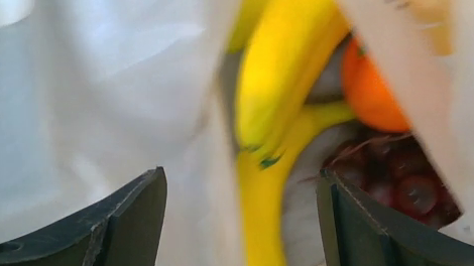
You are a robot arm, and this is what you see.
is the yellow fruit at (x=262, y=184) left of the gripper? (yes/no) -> No.
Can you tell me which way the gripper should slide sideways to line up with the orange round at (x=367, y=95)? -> Right.
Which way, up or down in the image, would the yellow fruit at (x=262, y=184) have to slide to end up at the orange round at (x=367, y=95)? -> Up.
